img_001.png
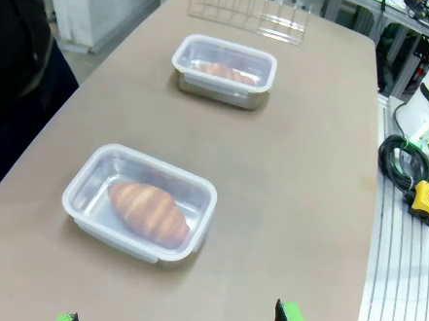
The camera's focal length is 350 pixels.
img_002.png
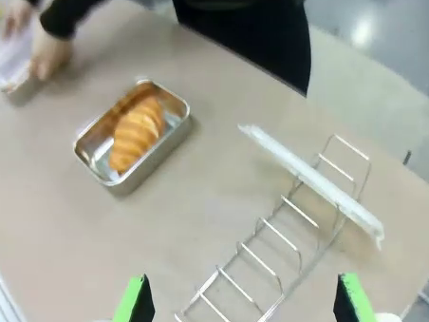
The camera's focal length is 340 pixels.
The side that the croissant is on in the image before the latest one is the left.
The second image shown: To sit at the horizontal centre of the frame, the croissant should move right.
